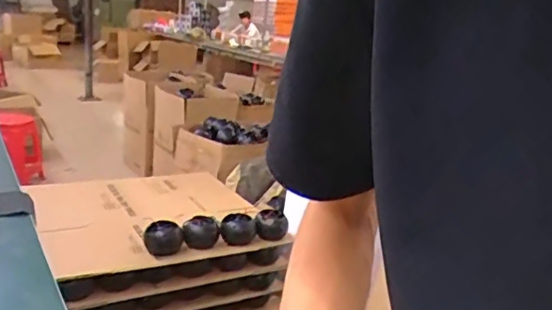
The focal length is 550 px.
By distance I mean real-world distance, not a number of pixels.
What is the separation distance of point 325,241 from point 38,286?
72.0 cm

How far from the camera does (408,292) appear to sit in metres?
0.251

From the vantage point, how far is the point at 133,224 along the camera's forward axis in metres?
1.943

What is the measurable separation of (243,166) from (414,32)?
231.0 cm

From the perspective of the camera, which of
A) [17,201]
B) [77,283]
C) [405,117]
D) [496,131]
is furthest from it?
[77,283]

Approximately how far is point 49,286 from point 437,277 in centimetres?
89.9

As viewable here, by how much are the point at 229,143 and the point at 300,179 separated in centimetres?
219.1

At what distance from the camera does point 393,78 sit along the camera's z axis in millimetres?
249

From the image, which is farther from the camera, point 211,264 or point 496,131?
point 211,264

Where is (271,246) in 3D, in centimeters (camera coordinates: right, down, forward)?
(-1.7, 32.2, 192.6)

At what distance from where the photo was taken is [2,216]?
121.7 centimetres

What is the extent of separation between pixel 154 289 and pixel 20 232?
2.210ft

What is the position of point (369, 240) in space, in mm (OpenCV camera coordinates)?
(75, 69, 444)

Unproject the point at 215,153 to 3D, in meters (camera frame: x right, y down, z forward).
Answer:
(-0.272, -0.005, 2.464)

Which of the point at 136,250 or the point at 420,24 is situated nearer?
the point at 420,24

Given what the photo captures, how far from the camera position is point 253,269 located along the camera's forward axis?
192.8 centimetres

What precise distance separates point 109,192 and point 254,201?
73.8 centimetres

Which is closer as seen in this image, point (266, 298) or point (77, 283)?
point (77, 283)

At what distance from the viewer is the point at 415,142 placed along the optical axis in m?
0.248

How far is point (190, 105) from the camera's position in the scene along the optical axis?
287.5 cm

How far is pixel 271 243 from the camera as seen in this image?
1923mm

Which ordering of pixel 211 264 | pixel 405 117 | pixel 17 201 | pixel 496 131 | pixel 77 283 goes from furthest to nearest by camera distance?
pixel 211 264
pixel 77 283
pixel 17 201
pixel 405 117
pixel 496 131

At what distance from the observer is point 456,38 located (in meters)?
0.237
